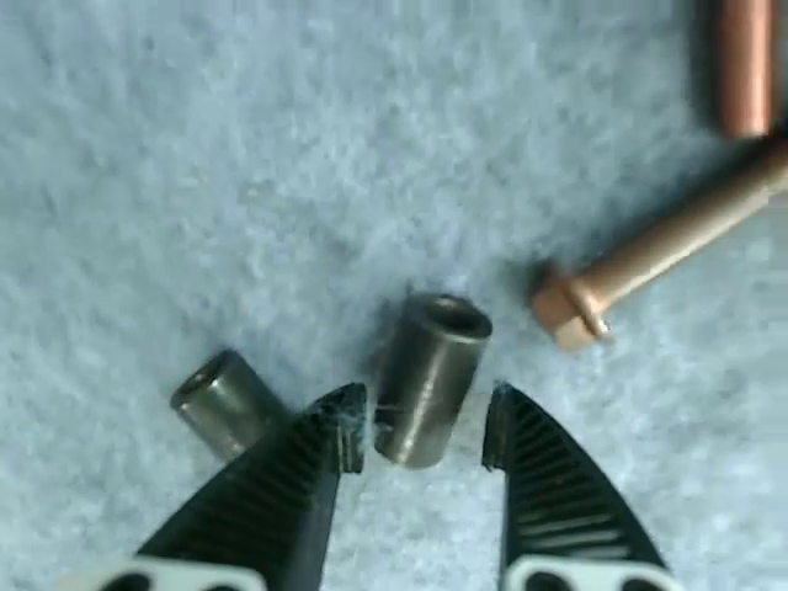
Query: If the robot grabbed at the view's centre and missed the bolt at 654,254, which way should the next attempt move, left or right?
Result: Right.
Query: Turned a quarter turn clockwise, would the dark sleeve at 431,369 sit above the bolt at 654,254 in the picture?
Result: Yes.
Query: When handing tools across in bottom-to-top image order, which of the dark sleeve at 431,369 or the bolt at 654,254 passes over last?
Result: The bolt.
